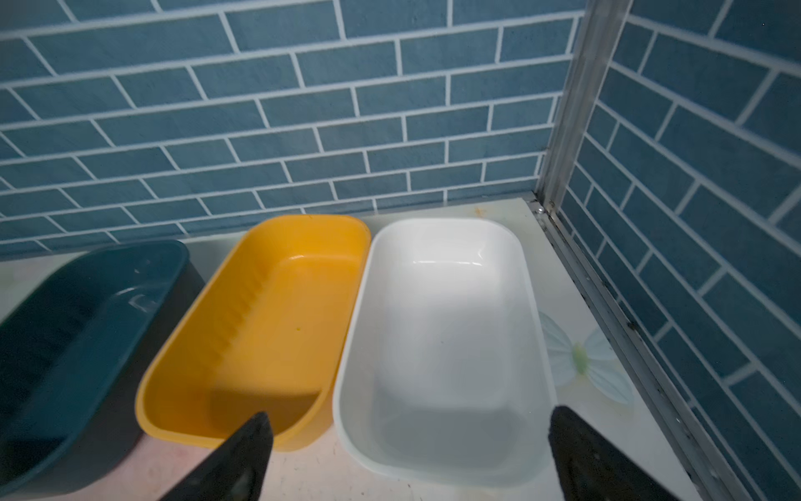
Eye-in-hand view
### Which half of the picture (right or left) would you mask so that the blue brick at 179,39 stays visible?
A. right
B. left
A.

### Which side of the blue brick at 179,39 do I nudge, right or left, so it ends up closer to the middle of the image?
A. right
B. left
B.

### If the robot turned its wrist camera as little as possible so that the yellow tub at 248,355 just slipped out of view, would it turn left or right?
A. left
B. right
B.

